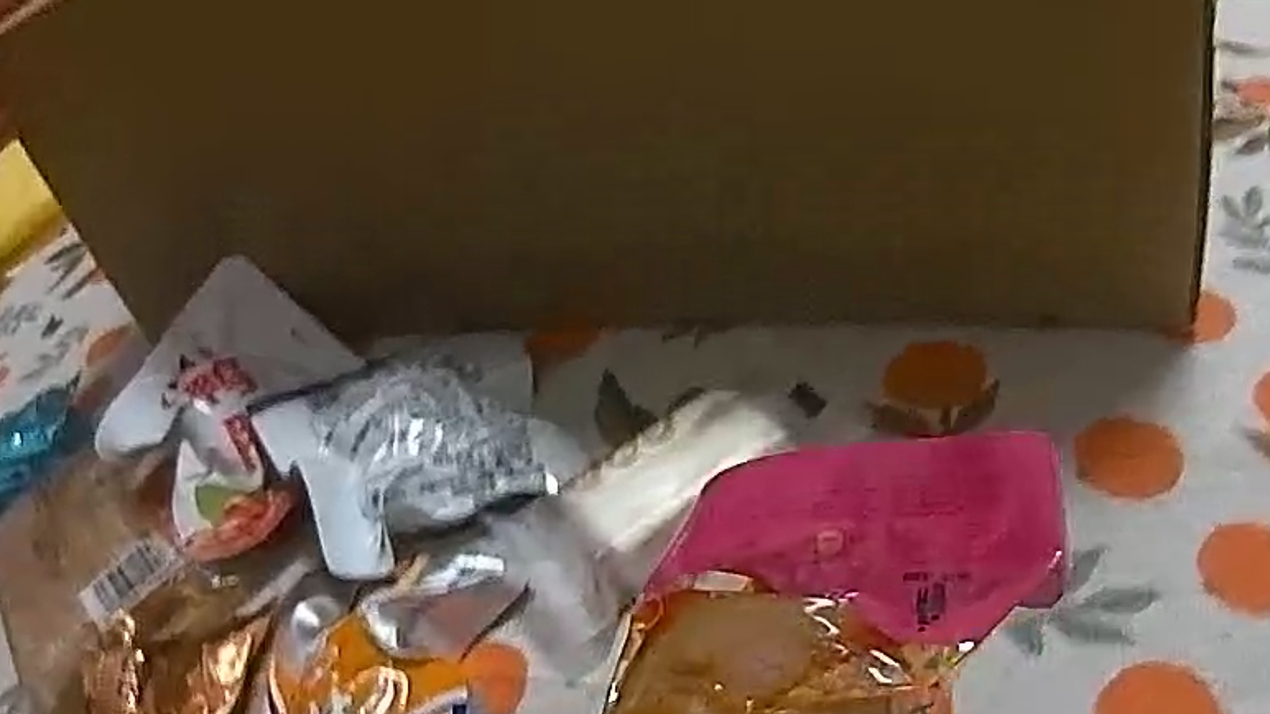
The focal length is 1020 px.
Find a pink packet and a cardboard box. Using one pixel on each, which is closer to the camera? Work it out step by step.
Pink packet: pixel (933, 533), depth ~ 11.8 cm
Cardboard box: pixel (805, 5), depth ~ 15.8 cm
Compare the depths: 11.8 < 15.8
Closer: pink packet
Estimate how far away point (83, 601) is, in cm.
18.4
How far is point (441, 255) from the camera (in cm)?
22.9
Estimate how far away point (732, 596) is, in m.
0.12
